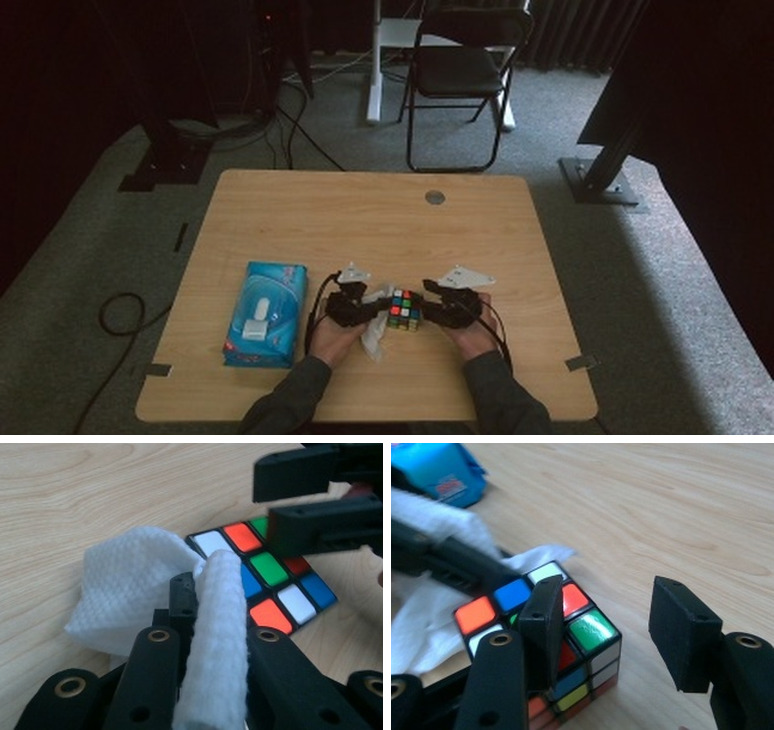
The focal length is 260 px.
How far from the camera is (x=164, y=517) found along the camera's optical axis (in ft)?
0.627

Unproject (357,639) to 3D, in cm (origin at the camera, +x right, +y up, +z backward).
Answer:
(12.4, -4.0, -20.3)

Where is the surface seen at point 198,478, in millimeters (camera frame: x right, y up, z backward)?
(6, 98, -235)

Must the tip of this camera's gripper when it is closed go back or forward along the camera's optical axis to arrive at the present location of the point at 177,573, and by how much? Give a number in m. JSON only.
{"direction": "back", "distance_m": 0.023}

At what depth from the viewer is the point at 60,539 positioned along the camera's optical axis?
0.147m

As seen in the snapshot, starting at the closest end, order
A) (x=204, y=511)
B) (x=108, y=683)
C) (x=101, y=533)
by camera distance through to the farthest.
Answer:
(x=108, y=683) < (x=101, y=533) < (x=204, y=511)

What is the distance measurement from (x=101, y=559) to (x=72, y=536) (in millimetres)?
64

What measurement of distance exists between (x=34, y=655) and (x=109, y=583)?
0.169 ft

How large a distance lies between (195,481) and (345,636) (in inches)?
6.81

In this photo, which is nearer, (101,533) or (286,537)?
(286,537)

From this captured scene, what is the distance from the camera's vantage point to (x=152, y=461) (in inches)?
8.74

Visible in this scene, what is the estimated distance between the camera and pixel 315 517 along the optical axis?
94mm

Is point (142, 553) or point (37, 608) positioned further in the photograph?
point (37, 608)

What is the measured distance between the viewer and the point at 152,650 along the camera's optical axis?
0.066m

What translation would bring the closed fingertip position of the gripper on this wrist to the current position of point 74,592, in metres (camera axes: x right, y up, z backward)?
(-0.064, 0.004, -0.020)

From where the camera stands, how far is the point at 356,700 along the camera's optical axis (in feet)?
0.197

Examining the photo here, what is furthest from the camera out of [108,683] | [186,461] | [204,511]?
[186,461]

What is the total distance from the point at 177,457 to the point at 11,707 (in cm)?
22.8

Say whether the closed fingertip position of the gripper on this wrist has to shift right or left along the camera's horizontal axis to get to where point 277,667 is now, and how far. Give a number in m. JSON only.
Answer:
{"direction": "right", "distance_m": 0.018}

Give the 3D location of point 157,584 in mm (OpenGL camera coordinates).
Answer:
(-12, 1, -93)

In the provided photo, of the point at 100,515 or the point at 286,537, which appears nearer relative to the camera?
the point at 286,537

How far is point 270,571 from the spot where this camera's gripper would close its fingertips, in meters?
0.044

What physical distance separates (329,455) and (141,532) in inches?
3.48

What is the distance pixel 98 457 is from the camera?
0.198m

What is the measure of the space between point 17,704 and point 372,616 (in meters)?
0.256

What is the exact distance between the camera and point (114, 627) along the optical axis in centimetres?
9.5

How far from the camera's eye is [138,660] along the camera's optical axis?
0.204 feet
